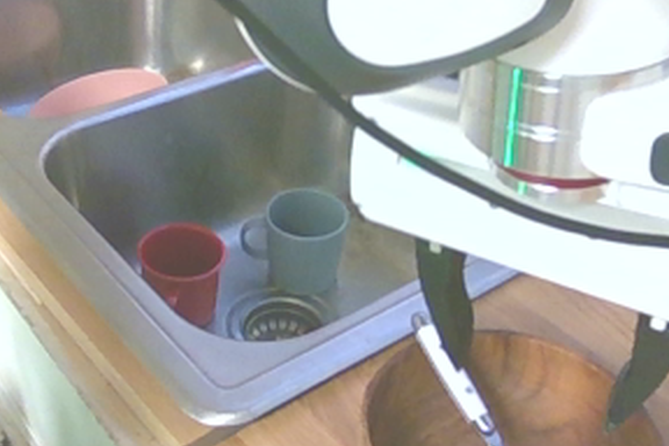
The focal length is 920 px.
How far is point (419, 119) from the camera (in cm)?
41.6
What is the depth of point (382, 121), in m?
0.429
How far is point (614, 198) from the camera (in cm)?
37.3
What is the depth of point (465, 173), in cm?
41.9
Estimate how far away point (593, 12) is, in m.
0.315
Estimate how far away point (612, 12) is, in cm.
31.5
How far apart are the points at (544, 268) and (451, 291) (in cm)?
6.6
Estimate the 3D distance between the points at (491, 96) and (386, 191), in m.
0.108
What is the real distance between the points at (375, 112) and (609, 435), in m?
0.204
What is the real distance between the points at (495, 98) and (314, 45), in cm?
9.9
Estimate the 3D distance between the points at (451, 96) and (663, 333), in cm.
14.0
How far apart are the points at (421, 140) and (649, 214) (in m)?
0.102
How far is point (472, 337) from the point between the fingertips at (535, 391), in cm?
4.3
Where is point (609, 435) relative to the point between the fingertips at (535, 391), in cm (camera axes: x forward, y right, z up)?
-3.2, 2.7, -1.6
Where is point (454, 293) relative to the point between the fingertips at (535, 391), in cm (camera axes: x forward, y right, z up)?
-2.0, -4.9, 5.4
